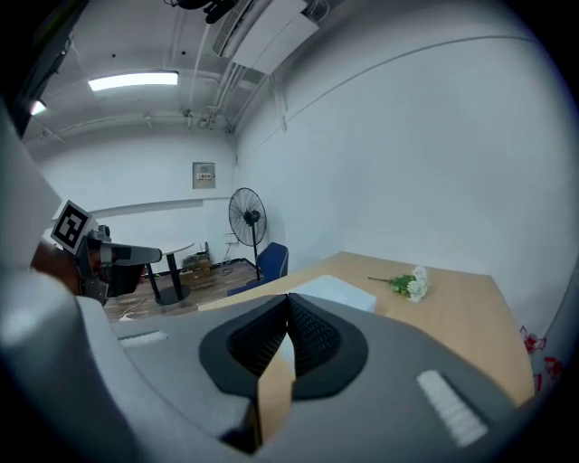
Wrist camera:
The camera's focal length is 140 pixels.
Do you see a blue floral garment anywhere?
No
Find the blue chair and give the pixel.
x=271, y=259
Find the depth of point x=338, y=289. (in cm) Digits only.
43.7
